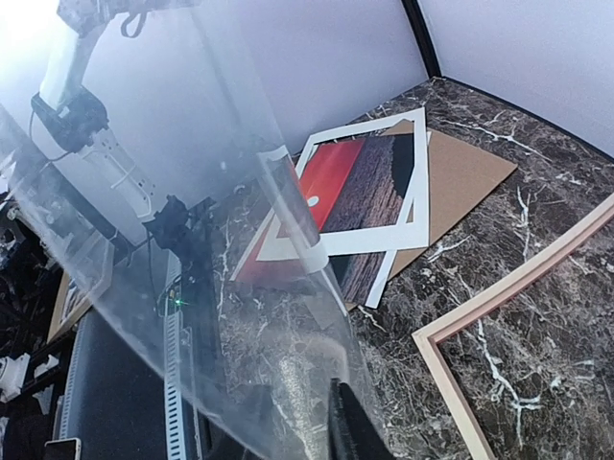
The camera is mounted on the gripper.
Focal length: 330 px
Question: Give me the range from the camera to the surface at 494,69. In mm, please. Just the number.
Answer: 562

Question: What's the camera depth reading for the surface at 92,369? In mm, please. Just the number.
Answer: 610

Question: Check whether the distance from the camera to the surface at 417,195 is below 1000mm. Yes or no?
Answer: yes

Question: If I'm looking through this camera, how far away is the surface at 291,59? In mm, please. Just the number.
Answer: 721

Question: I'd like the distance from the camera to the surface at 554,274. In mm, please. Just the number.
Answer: 317

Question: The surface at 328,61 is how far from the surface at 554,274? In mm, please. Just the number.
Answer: 684

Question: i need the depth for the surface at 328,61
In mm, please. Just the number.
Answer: 745

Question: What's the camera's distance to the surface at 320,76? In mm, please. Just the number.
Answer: 762

